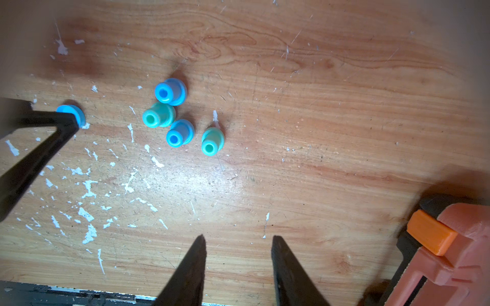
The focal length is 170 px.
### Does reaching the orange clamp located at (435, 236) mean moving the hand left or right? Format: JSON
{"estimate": "right"}

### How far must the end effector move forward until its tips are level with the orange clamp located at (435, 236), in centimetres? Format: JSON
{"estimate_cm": 8}

